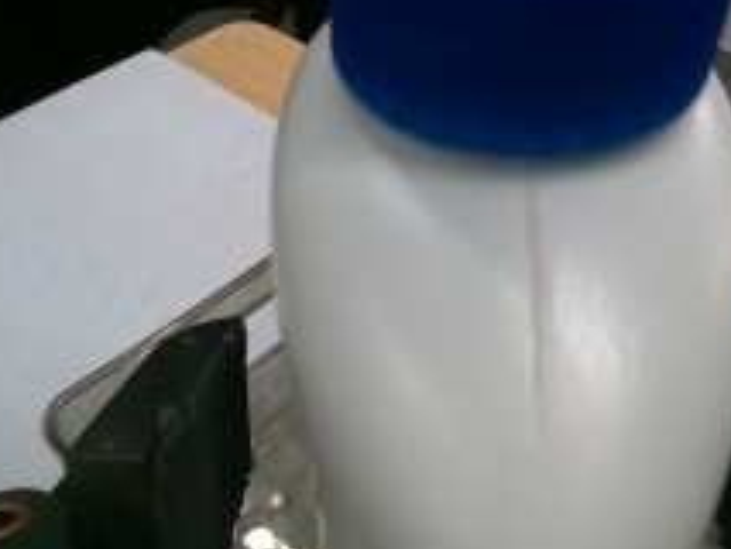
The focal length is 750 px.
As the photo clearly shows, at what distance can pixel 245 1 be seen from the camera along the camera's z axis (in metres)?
1.582

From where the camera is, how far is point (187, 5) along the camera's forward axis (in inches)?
61.26

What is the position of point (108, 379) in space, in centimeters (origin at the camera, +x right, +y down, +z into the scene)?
(-7.3, 3.0, 21.6)

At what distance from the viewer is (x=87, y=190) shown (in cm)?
39.3

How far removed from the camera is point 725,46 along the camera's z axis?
1493 mm

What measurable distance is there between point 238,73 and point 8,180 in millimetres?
159

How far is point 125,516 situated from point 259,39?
0.496 meters

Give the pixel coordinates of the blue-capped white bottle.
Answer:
[516,379]

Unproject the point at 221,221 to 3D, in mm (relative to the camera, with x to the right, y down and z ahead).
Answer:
(-70, -26, 374)

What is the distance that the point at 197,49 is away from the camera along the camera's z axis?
51.7 centimetres

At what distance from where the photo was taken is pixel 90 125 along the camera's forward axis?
0.431m

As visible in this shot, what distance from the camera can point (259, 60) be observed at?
50.3 centimetres

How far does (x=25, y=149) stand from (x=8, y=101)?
111.7 centimetres

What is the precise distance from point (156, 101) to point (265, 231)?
13.3cm

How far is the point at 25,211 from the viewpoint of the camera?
383 mm
